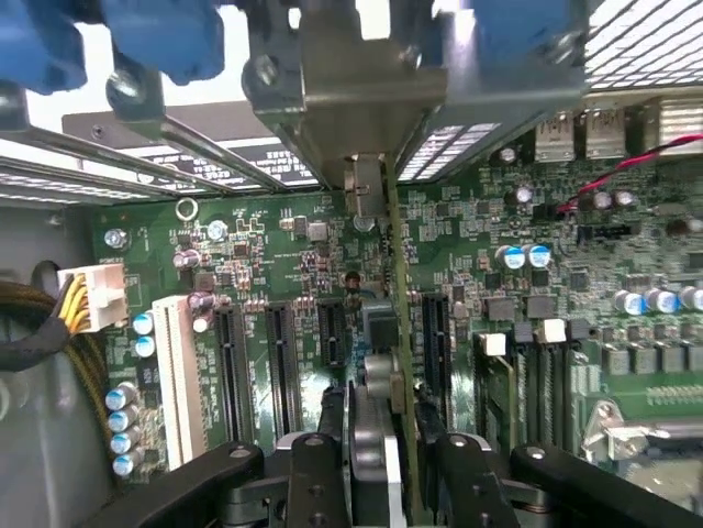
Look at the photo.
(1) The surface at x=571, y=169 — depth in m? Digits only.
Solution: 0.165
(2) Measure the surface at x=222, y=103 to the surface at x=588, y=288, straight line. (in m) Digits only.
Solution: 0.161
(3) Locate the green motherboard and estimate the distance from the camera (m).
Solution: x=276, y=265, 0.172m
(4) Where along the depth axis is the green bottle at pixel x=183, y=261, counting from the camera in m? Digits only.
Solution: No green bottle in view
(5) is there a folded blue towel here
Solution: No
